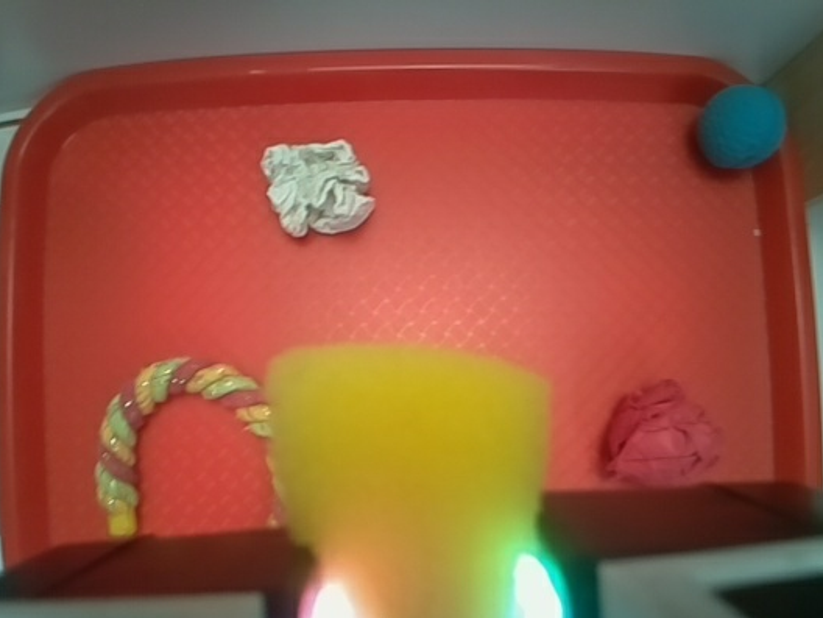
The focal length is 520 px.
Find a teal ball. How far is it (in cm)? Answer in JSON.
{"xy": [744, 120], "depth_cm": 23.2}
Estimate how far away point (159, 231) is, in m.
0.26
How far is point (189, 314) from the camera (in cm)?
25.4
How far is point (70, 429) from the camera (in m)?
0.25
